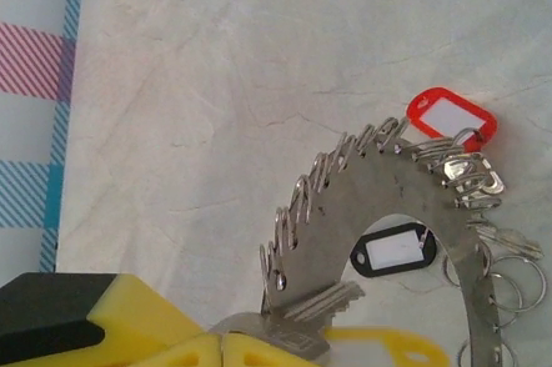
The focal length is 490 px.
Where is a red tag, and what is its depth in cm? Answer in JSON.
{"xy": [440, 112], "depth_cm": 21.5}
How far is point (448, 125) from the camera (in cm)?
21.1
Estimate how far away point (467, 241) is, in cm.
18.3
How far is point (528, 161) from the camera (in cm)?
19.8
